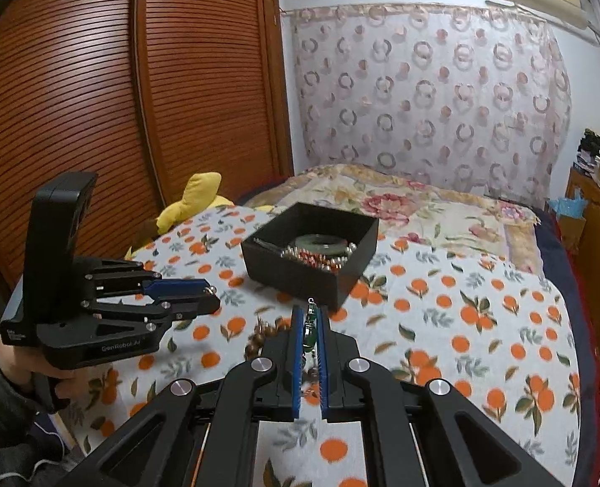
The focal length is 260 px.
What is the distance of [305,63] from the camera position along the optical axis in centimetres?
188.4

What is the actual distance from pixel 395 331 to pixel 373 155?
2.05 meters

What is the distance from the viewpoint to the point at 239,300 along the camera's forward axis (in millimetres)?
302

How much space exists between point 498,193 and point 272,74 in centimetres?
182.7

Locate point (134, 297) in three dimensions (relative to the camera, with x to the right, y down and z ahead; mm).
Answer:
(-245, 77, 319)

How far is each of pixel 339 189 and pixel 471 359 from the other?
3.728 feet

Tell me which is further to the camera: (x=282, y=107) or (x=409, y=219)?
(x=282, y=107)

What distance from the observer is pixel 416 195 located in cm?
118.8

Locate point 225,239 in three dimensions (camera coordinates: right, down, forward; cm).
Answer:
(-12.8, -0.8, 43.0)

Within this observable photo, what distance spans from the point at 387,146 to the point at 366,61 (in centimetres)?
74.5

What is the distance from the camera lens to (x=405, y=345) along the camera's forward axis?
0.22 meters

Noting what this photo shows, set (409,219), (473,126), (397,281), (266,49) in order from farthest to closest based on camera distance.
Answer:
(473,126) → (266,49) → (409,219) → (397,281)

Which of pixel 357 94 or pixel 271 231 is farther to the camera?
pixel 357 94

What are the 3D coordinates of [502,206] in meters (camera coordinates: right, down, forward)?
(1.036, -0.198, 1.018)

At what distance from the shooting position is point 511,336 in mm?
199

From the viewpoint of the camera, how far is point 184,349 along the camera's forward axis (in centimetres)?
24.4

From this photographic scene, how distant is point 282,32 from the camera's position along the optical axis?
1.76 metres

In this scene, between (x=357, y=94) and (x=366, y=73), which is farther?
(x=357, y=94)

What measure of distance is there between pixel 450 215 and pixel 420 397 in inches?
45.13

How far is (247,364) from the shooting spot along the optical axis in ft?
0.25

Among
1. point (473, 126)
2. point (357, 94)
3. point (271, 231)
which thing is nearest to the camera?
point (271, 231)

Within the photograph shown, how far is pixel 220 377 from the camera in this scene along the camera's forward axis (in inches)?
8.44

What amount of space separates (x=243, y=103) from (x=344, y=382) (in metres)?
1.29
